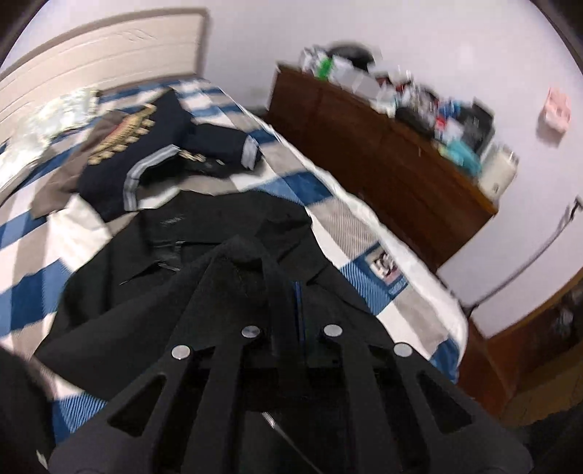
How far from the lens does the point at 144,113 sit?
45.3cm

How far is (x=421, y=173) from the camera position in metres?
0.707

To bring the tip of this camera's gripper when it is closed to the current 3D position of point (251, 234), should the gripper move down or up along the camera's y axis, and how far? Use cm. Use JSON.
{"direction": "up", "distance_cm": 3.9}

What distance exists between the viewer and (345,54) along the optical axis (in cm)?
81.9

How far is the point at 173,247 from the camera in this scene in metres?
0.372

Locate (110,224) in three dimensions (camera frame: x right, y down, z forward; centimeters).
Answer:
(-42.8, -3.2, 40.7)

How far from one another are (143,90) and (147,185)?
1.013m

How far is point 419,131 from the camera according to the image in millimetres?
671

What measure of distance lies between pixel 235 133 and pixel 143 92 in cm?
98.4

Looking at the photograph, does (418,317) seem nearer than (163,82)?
Yes

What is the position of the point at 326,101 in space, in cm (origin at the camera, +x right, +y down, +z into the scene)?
(16.6, -63.1, 89.9)

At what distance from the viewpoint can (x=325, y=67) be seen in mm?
854

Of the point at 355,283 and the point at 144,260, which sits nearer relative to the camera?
the point at 144,260

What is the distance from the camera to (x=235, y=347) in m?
0.069

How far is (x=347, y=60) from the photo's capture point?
2.692ft

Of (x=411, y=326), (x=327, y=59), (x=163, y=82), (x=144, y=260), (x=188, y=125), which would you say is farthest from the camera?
(x=163, y=82)

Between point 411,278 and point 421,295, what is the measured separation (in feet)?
0.177

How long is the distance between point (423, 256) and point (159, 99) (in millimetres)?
1096

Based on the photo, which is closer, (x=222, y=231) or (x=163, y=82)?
(x=222, y=231)

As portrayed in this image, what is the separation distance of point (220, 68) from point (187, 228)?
1631mm

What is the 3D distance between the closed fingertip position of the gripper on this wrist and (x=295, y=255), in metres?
0.300

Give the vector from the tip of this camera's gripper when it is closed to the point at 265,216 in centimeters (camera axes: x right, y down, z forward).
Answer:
(-5.2, -7.8, 33.5)

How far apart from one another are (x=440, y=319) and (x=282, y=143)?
762 millimetres

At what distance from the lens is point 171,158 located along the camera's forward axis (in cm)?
45.4

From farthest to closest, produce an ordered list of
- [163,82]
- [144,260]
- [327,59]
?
[163,82] → [327,59] → [144,260]

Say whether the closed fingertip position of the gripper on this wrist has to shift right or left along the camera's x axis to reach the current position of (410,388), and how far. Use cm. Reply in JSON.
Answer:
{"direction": "right", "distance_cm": 3.5}

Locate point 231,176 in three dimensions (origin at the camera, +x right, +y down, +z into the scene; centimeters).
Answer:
(-16.5, -17.0, 60.0)
